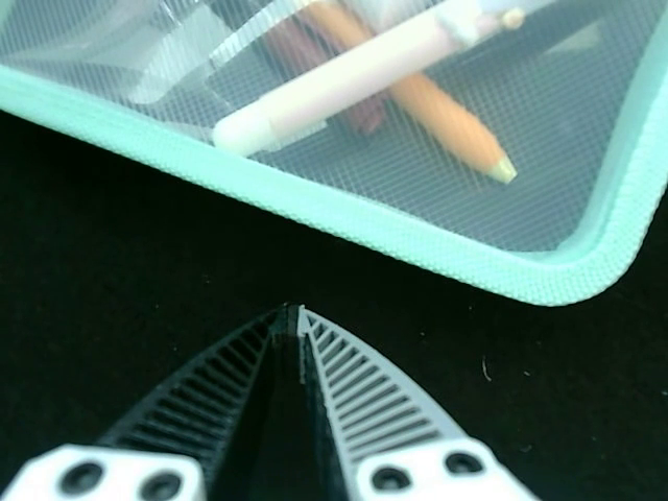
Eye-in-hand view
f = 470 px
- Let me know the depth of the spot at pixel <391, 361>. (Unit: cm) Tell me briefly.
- 14.3 centimetres from the camera.
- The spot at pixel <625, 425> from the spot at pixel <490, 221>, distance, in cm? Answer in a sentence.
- It comes to 6.7 centimetres.
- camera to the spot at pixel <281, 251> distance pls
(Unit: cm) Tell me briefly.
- Roughly 15.3 centimetres.
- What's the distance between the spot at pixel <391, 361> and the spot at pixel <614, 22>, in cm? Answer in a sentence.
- It comes to 12.2 centimetres.
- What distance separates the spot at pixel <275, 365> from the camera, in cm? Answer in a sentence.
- It's about 12.2 centimetres away.
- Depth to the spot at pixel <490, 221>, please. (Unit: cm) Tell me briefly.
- Somewhere near 13.9 centimetres.
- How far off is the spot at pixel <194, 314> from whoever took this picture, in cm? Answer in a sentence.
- Its depth is about 15.5 centimetres.
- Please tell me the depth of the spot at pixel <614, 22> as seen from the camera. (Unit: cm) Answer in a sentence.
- The camera is 14.1 centimetres from the spot at pixel <614, 22>.
